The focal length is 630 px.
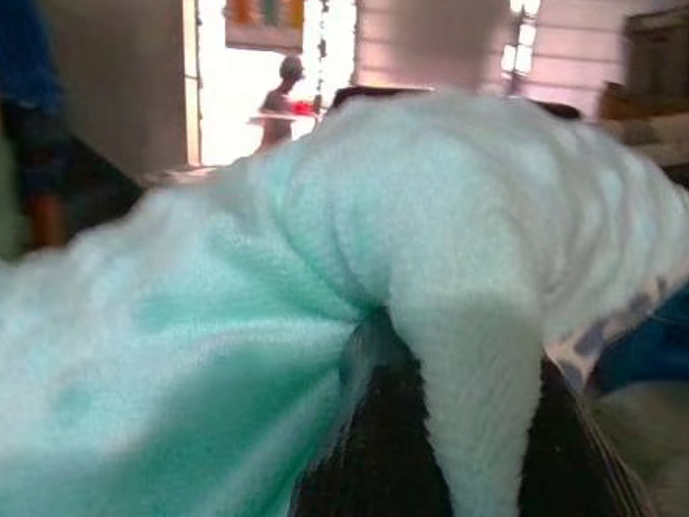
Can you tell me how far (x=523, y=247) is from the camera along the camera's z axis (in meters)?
0.072

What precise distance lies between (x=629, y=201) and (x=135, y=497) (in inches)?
4.36

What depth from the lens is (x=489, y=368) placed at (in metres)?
0.062

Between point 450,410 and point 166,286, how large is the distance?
0.063m

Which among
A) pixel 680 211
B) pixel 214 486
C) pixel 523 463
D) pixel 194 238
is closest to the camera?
pixel 523 463

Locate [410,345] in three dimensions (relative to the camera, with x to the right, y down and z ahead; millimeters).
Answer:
(7, 10, 69)

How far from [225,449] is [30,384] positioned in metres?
0.034

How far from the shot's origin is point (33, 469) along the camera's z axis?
0.092 meters

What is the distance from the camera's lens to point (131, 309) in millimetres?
108

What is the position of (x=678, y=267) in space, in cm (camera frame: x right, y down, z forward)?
(8.0, 0.2, 14.6)

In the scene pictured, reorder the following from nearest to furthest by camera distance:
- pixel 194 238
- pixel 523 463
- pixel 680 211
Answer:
pixel 523 463, pixel 194 238, pixel 680 211

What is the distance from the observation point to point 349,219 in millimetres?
93

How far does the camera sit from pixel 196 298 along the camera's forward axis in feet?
0.347

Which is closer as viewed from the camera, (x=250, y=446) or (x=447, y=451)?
(x=447, y=451)

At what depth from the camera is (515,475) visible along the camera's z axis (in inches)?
2.32

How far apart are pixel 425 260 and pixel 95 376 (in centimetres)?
5.8

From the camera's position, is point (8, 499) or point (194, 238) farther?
point (194, 238)

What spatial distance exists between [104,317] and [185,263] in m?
0.016

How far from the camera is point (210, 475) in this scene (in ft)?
0.301

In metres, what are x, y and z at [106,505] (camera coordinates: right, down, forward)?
(-0.033, 0.034, 0.089)

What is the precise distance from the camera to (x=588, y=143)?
13.5 centimetres

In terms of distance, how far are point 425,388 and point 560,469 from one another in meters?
0.015

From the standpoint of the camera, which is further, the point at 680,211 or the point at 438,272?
the point at 680,211
